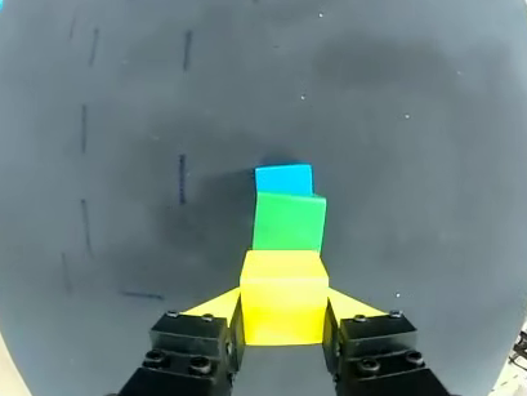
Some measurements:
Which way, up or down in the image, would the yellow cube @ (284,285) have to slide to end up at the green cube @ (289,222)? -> up
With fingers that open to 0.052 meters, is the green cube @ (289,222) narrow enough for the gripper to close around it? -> yes
